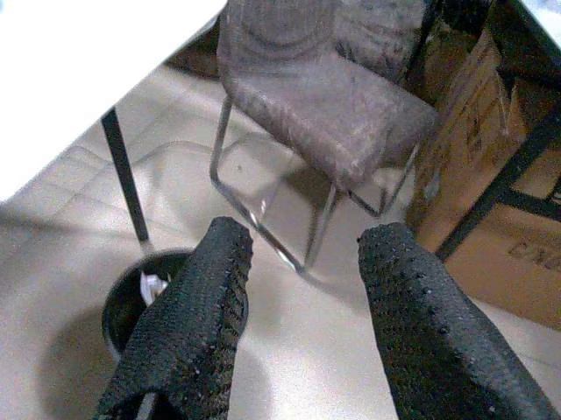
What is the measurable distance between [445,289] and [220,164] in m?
1.151

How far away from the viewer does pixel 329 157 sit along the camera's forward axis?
68.2 cm

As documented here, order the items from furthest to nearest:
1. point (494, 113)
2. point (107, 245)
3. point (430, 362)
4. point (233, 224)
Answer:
point (107, 245), point (494, 113), point (233, 224), point (430, 362)

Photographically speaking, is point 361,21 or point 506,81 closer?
point 506,81

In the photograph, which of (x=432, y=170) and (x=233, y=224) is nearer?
(x=233, y=224)

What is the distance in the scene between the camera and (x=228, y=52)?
0.792 m

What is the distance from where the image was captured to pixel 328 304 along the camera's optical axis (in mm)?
908

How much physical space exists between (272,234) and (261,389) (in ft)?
1.326

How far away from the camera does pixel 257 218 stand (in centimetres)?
105.6

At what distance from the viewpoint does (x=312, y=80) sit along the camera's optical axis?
0.849 meters

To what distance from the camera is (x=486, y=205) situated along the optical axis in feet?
1.925

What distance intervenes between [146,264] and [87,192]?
1.668 ft

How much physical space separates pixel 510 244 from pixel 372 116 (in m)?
0.423

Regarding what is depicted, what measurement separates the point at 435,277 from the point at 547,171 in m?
0.686

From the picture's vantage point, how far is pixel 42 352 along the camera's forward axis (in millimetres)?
752

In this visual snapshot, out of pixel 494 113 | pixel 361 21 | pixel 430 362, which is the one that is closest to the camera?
pixel 430 362

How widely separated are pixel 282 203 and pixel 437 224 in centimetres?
45.4

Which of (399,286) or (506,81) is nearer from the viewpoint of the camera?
(399,286)

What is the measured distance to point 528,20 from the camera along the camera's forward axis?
0.560 metres

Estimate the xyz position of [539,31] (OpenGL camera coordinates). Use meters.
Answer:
(0.378, 0.252, -0.515)

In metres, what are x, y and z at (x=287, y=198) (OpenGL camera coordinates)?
(0.027, 0.022, -1.122)

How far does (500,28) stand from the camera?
0.943m

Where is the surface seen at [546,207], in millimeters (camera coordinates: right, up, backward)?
(433, -4, -571)
